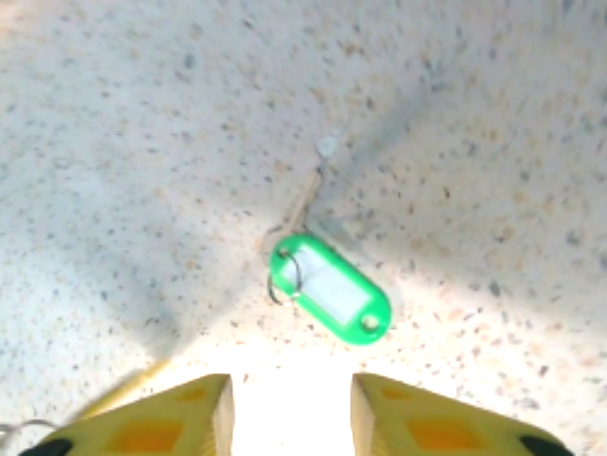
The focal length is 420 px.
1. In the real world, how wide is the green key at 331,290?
around 2.4 cm
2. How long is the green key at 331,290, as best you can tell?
around 4.7 cm
